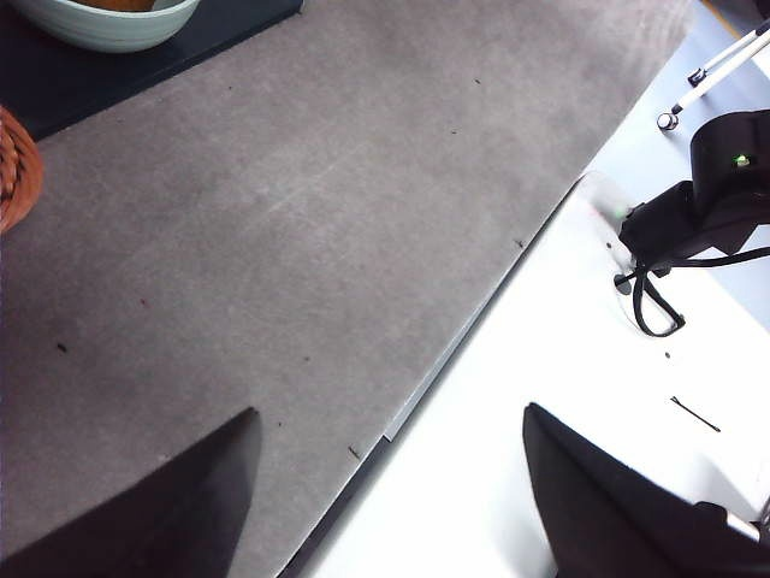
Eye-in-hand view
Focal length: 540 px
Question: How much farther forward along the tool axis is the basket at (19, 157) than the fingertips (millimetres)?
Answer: Approximately 128 millimetres.

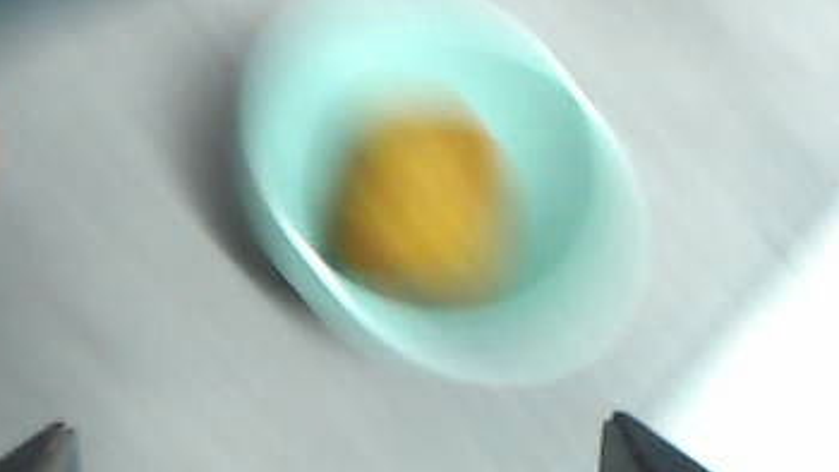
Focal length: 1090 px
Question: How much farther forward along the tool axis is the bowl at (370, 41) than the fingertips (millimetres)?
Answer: Approximately 271 millimetres.

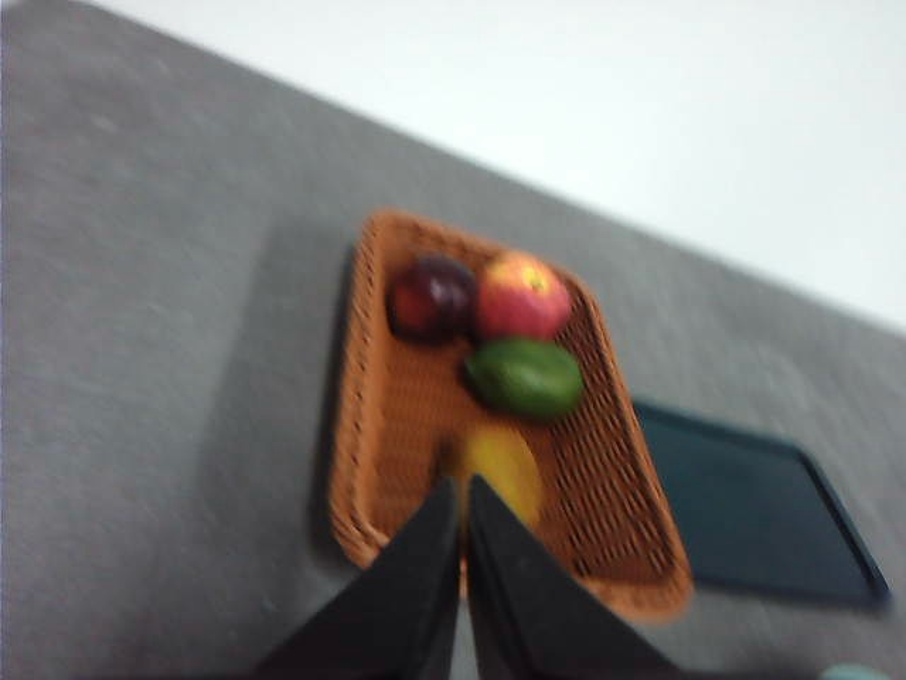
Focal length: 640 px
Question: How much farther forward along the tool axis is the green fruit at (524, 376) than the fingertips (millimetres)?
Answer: Approximately 276 millimetres.

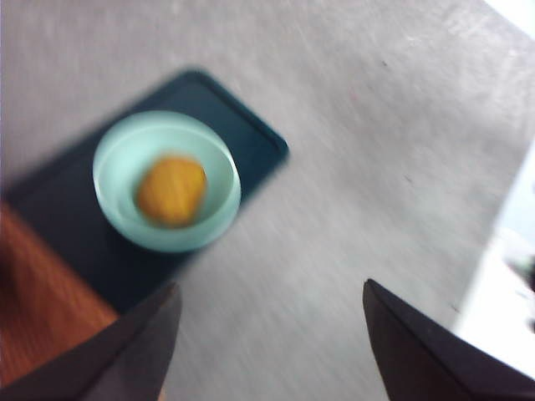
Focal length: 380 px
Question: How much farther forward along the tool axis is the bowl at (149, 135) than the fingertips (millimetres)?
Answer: Approximately 263 millimetres.

